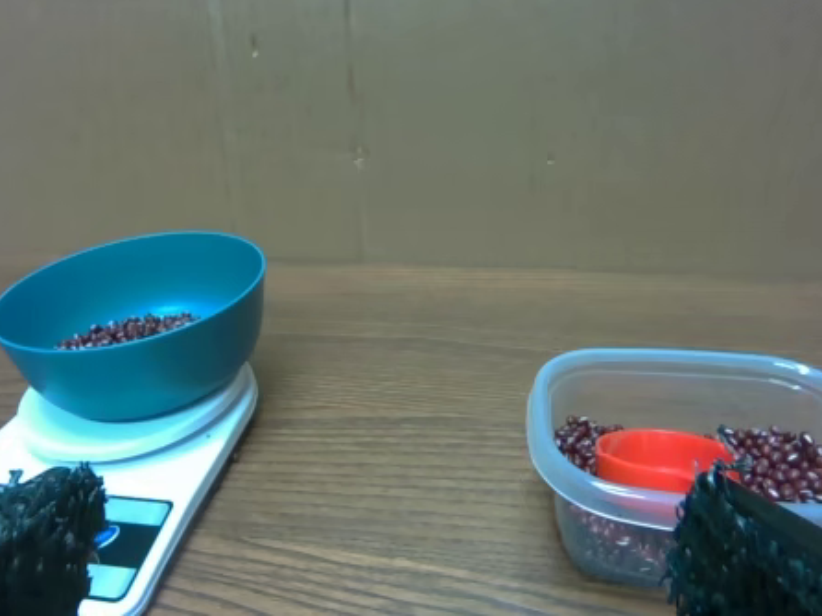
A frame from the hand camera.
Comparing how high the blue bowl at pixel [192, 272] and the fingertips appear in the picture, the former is higher.
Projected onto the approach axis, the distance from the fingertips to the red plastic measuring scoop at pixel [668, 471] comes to 15.3 centimeters.
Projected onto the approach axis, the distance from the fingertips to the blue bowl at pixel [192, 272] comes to 34.9 centimeters.
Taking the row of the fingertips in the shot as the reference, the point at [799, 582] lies below it.
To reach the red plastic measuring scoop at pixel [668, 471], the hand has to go right.
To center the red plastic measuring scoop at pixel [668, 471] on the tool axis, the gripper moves 13.1 centimeters right and 13.1 centimeters down.
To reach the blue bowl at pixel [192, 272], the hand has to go left.
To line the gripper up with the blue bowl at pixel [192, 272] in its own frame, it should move 15.8 centimeters left and 11.3 centimeters down.
